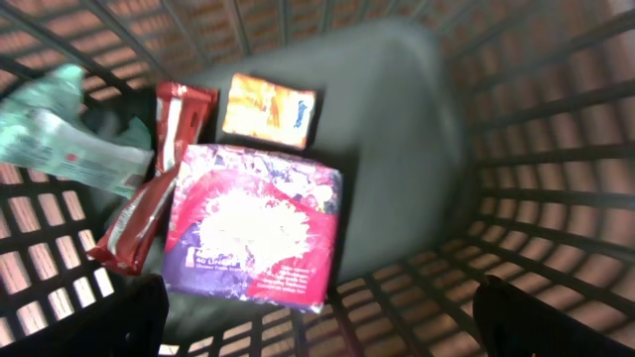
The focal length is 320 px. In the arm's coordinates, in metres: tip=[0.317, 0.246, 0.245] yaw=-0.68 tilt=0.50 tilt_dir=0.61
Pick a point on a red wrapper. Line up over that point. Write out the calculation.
Red wrapper: pixel (186, 103)
Going straight down, the gripper lands at: (288, 226)
Gap right in the image ≈ -0.089 m
Gap up in the image ≈ 0.103 m
Image right, in the arm's axes = (cos(yaw), sin(yaw)) = (cos(-0.68), sin(-0.68)) = (0.778, -0.629)
Image up, in the arm's axes = (-sin(yaw), cos(yaw)) = (0.629, 0.778)
Move = gap right · image right + gap up · image up = -0.089 · (0.778, -0.629) + 0.103 · (0.629, 0.778) = (-0.004, 0.136) m
Goal = tip + move = (0.317, 0.246) + (-0.004, 0.136) = (0.313, 0.382) m
Length of the move = √((-0.004)² + 0.136²) = 0.136 m
Lined up before moving (within 0.02 m)? 0.136 ≥ 0.02, so no
